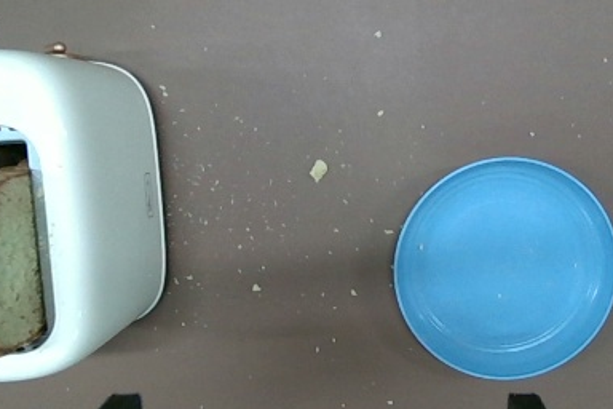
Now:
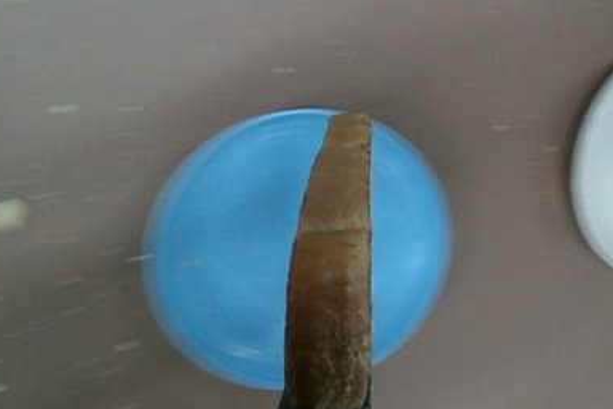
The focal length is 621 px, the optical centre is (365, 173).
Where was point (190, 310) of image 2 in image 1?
[411, 281]
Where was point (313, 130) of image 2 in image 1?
[541, 181]
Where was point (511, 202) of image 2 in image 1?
out of view
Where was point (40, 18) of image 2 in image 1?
[391, 52]
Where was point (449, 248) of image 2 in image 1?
out of view
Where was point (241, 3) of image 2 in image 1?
[519, 80]
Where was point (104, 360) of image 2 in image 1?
[336, 296]
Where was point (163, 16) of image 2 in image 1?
[466, 74]
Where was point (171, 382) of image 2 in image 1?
[373, 333]
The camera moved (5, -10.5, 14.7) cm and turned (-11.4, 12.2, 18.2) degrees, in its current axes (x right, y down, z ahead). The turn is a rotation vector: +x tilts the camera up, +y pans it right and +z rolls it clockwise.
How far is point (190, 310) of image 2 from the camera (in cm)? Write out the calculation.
Same point in image 1: (411, 281)
Lens distortion: small
With the camera's turn undone = (411, 281) rotated by (11.4, -12.2, -18.2) degrees = (292, 159)
Parallax in y = 159 − 310 = -151 px
Pixels from centre = 159 − 173 = -14 px
Depth = (focal length × move down − pixels from centre × move ahead) ÷ parallax = (621 × (-10.5) − (-14) × 14.7) ÷ (-151) = (-6520.5 − (-205.8)) ÷ (-151) = -6314.7 ÷ (-151) = 41.8 cm
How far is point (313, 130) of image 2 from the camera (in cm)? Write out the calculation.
Same point in image 1: (541, 181)
Lens distortion: small
With the camera's turn undone = (541, 181) rotated by (11.4, -12.2, -18.2) degrees = (383, 25)
Parallax in y = 25 − 130 = -105 px
Pixels from centre = 25 − 173 = -148 px
Depth = (focal length × move down − pixels from centre × move ahead) ÷ parallax = (621 × (-10.5) − (-148) × 14.7) ÷ (-105) = (-6520.5 − (-2175.6)) ÷ (-105) = -4344.9 ÷ (-105) = 41.4 cm
